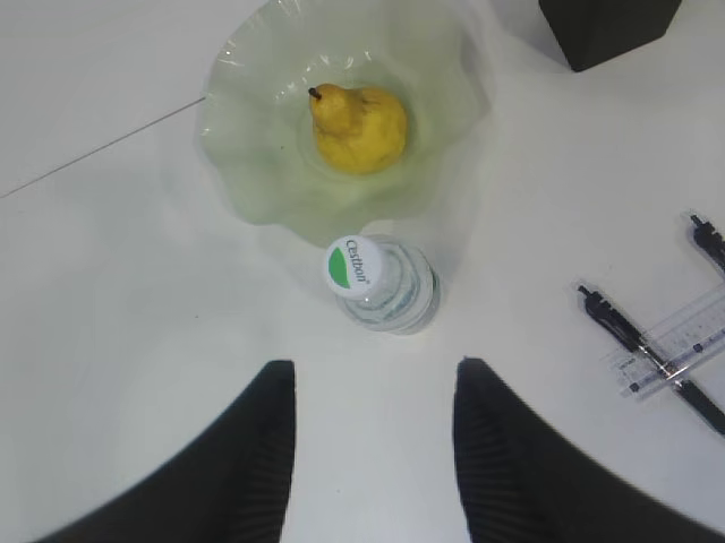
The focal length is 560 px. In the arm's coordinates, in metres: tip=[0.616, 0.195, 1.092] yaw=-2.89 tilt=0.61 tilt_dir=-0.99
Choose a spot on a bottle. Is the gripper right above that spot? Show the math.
Bottle: pixel (383, 282)
Spot straight below the gripper: (458, 379)
Gap right in the picture ≈ -0.025 m
Gap up in the picture ≈ 0.049 m
Picture right, in the arm's axes = (cos(yaw), sin(yaw)) = (cos(-2.89), sin(-2.89)) = (-0.969, -0.249)
Picture up, in the arm's axes = (-sin(yaw), cos(yaw)) = (0.249, -0.969)
Move = gap right × picture right + gap up × picture up = -0.025 × (-0.969, -0.249) + 0.049 × (0.249, -0.969) = (0.036, -0.041) m
Goal = tip + move = (0.616, 0.195) + (0.036, -0.041) = (0.652, 0.154) m
Length of the move = √(0.036² + (-0.041)²) = 0.055 m
Lined up (within 0.02 m)? 0.055 ≥ 0.02, so no
